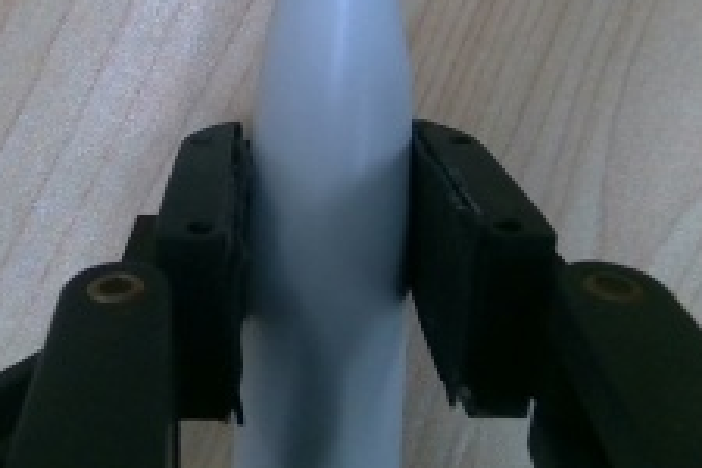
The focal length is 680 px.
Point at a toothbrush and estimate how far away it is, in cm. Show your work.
Pixel: (332, 154)
Opposite edges: (250, 138), (409, 143)
Apparent size = sqrt((409 - 250)**2 + (143 - 138)**2) = 159 px
True size ~ 2.1 cm
Depth = focal length * true size / apparent size = 680 * 2.1 / 159 = 9.0 cm
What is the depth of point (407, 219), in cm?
9.3
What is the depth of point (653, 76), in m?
0.114
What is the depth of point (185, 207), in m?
0.079
